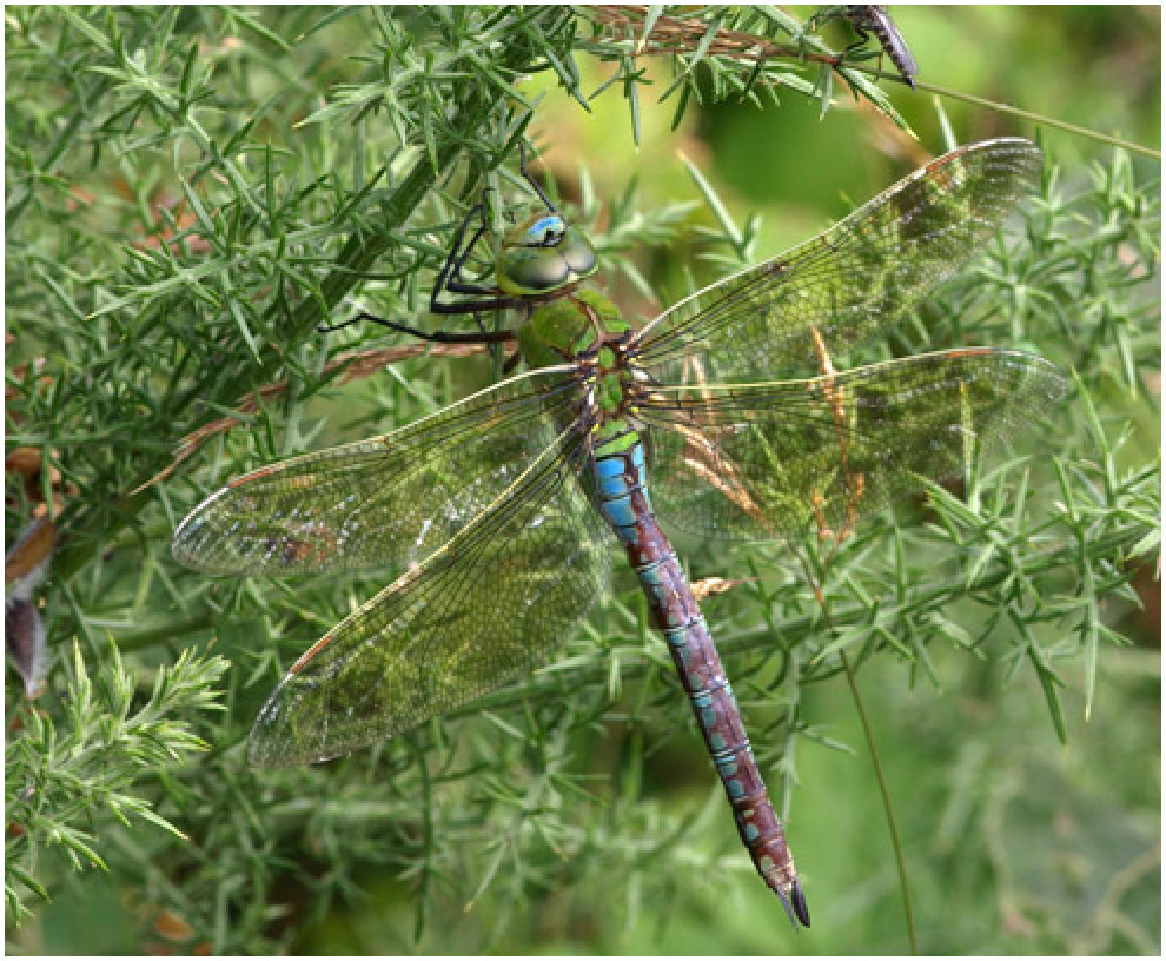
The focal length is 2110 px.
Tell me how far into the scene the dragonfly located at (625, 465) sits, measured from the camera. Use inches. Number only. 8.4
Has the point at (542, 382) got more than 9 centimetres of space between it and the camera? yes
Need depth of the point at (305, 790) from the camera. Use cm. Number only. 23.1
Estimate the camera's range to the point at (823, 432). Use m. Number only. 0.218
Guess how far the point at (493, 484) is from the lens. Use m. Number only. 0.209
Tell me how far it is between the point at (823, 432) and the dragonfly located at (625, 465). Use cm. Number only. 2.1
